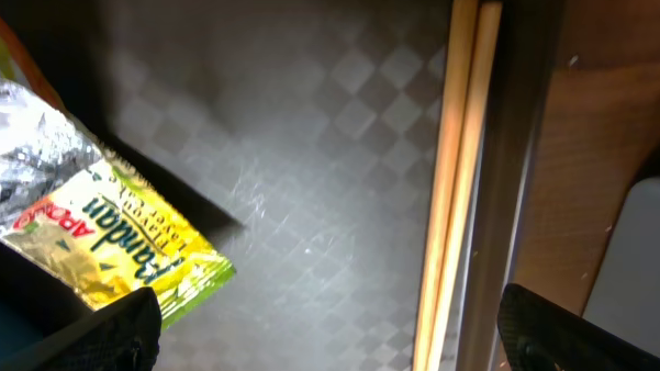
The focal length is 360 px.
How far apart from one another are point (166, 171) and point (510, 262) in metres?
0.17

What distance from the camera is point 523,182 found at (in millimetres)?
158

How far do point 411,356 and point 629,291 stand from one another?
110 millimetres

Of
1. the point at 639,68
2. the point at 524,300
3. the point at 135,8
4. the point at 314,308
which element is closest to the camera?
the point at 524,300

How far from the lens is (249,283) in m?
0.17

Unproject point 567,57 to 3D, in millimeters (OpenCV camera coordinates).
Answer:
(89, -48, 135)

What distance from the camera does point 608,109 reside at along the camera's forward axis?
0.475 feet

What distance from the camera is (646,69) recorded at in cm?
13.9

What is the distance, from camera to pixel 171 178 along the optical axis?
145 millimetres

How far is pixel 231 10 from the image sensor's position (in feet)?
0.39

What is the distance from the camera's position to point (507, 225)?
0.549 ft

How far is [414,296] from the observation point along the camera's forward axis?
18.3 centimetres

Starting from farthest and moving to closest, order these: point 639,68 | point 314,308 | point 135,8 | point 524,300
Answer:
point 314,308, point 639,68, point 135,8, point 524,300

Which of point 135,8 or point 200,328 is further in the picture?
point 200,328

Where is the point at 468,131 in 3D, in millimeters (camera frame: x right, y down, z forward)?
(54, -21, 142)

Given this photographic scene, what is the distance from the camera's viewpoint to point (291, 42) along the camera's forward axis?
0.413 feet

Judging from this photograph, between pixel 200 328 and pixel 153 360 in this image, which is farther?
pixel 200 328

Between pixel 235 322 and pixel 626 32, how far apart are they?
0.684ft

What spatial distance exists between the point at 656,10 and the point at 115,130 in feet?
0.67

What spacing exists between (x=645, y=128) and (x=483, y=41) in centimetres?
8.4

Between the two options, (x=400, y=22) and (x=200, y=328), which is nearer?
(x=400, y=22)

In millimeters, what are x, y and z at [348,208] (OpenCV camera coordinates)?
(8, 10, 157)

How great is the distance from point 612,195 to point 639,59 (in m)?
0.06
